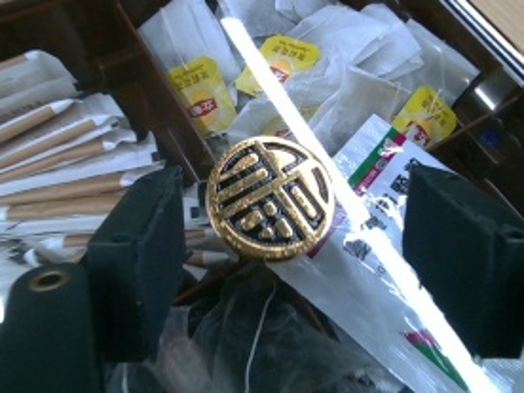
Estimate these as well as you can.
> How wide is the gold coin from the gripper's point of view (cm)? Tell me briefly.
Around 3.8 centimetres across.
